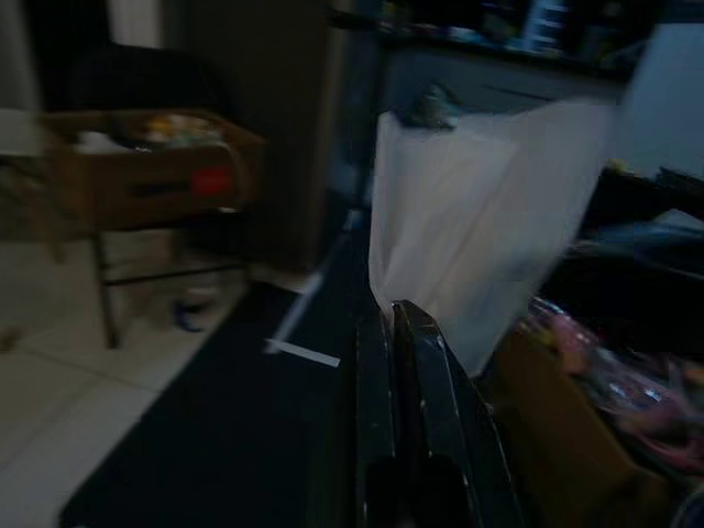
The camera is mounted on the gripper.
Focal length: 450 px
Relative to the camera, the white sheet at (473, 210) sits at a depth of 5 in.
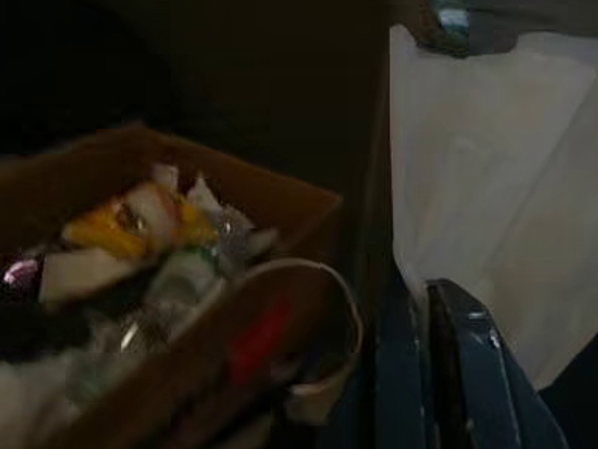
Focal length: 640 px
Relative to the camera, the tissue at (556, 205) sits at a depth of 5 in.
